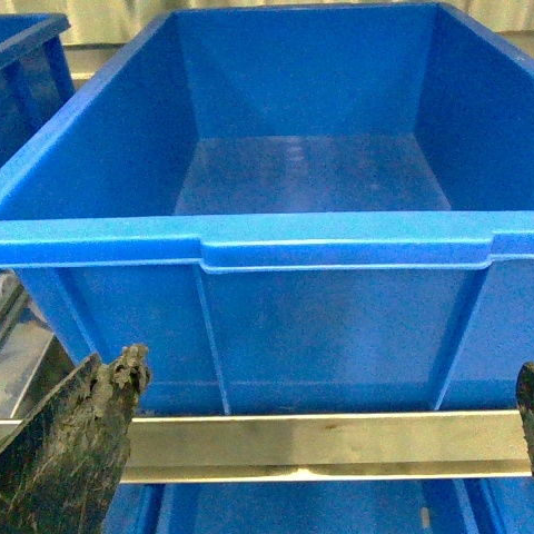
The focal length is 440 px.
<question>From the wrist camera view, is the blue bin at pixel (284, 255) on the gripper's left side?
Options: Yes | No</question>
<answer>Yes</answer>
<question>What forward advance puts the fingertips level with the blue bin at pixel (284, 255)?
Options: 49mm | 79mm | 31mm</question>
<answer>79mm</answer>
